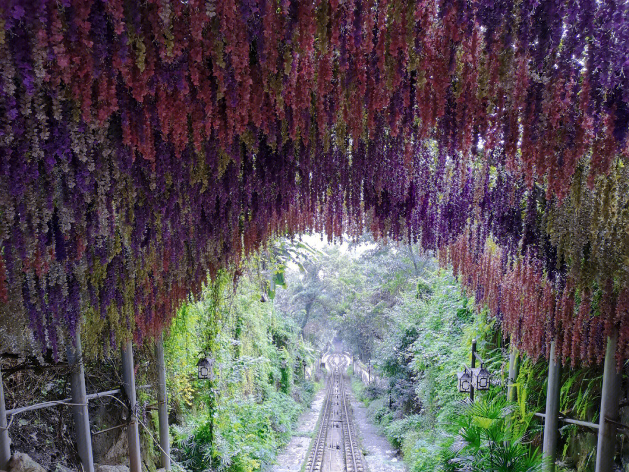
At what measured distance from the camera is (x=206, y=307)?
24.6ft

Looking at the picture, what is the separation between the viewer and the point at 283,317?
1584 cm

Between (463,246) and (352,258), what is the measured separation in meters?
19.6

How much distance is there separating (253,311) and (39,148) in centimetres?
865

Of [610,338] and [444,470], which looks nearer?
[610,338]

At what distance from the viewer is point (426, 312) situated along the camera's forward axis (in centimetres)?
1059

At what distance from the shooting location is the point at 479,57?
1.92 meters

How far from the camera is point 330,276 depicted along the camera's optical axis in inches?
906

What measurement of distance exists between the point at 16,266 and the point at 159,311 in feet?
7.25

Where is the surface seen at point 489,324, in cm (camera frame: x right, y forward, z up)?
(275, 646, -139)

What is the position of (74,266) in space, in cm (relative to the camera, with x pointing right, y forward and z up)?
(-175, 300, -22)

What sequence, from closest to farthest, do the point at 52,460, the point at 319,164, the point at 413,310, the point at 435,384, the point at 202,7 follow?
the point at 202,7 < the point at 319,164 < the point at 52,460 < the point at 435,384 < the point at 413,310

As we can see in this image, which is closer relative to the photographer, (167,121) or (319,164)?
(167,121)

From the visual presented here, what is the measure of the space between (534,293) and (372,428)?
12.2 meters

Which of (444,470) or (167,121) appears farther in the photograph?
(444,470)

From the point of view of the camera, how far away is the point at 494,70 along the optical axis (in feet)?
5.60

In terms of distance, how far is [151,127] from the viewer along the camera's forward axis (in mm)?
2014

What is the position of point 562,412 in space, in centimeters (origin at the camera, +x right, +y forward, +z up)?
(265, 439, -189)

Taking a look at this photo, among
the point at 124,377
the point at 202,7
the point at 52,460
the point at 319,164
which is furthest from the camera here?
the point at 124,377

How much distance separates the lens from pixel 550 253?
3.67 metres

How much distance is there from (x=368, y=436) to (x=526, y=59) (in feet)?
45.1

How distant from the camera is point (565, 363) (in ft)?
14.6

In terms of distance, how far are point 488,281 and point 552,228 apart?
1503 mm
